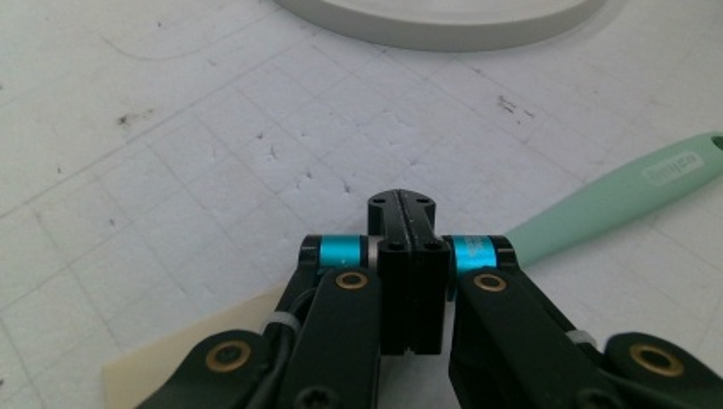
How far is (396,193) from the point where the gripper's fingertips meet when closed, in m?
0.014

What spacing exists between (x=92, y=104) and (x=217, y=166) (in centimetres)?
6.1

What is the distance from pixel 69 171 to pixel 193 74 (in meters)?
0.058

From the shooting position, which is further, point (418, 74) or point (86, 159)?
point (418, 74)

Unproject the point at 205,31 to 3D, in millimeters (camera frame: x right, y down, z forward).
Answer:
(-70, -78, 165)

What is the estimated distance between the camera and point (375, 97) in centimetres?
14.5

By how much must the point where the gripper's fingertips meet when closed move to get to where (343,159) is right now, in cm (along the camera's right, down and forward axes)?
(-1.6, -2.3, 1.6)

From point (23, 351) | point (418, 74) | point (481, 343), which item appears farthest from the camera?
point (418, 74)

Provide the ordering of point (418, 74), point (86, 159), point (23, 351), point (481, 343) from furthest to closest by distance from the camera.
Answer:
point (418, 74) → point (86, 159) → point (23, 351) → point (481, 343)

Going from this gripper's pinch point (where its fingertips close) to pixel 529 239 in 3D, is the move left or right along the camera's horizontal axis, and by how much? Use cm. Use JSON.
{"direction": "right", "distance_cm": 4.1}

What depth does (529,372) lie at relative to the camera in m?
0.050

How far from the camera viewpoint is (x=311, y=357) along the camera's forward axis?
0.172 ft

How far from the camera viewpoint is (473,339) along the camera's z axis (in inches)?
2.52

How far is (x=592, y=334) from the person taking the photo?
0.101 meters

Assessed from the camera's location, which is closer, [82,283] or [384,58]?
[82,283]

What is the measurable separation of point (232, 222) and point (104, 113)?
0.073 m

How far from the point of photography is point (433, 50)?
0.158 meters

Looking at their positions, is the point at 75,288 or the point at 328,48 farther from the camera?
the point at 328,48

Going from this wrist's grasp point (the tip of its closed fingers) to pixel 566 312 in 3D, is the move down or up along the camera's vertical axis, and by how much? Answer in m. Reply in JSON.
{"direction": "down", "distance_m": 0.023}

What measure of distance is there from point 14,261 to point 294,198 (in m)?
0.083

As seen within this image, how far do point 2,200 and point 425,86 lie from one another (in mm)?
152

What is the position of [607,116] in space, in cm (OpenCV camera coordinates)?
(9.5, -3.4, 14.2)

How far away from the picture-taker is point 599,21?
173mm

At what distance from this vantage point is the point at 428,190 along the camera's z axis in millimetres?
124

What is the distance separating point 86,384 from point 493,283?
102mm

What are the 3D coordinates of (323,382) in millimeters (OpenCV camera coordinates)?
(-5, 23, 49)

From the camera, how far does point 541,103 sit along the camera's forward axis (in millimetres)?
145
